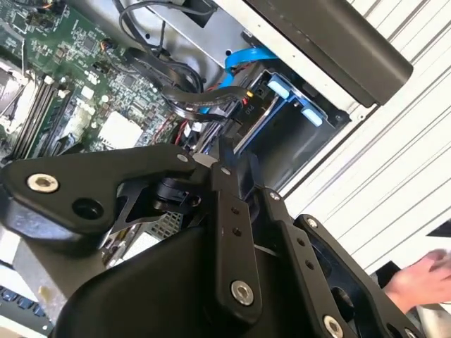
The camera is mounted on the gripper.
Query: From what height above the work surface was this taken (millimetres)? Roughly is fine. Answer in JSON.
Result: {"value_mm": 349}
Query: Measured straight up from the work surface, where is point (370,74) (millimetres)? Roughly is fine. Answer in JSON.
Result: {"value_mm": 163}
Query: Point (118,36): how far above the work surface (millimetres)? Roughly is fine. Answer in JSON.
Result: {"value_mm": 0}
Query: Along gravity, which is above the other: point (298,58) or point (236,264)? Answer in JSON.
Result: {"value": "point (236,264)"}
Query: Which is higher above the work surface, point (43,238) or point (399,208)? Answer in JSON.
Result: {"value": "point (43,238)"}
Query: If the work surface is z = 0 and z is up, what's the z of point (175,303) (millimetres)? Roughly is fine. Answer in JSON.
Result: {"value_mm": 306}
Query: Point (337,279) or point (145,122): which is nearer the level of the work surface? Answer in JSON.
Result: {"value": "point (145,122)"}
